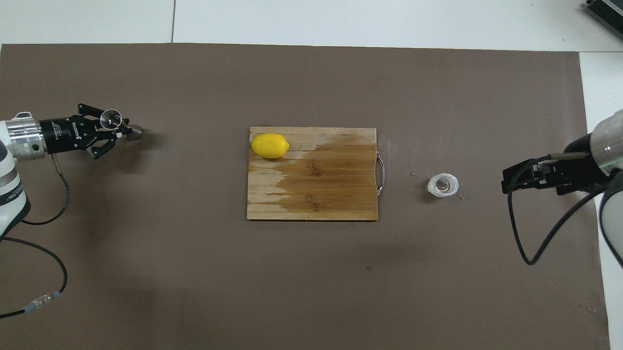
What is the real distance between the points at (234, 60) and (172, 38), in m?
0.186
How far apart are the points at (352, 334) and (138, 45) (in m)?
0.961
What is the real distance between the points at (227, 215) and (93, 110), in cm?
40.4
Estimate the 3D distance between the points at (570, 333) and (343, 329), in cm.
56.8
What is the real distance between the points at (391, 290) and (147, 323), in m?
0.610
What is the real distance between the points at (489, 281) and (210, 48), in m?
0.969
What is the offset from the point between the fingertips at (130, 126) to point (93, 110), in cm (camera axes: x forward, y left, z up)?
-5.0, 6.1, 3.0
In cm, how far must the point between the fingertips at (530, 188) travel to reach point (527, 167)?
11.5
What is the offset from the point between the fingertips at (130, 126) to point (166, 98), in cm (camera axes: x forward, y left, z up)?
5.3, -6.9, 8.1
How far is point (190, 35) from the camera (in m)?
0.933
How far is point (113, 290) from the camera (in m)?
0.822
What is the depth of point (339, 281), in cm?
84.8
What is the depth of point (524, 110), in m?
0.908
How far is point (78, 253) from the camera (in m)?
0.846
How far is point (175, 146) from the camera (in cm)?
88.6
